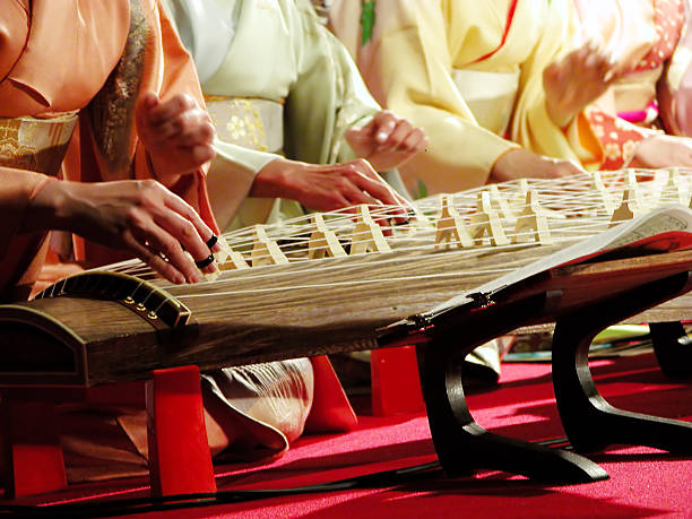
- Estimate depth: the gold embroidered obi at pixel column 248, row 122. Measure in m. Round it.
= 3.7
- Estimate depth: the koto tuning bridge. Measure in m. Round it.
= 2.1
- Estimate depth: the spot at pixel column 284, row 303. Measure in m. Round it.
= 2.1
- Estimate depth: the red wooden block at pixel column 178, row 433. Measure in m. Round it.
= 2.2
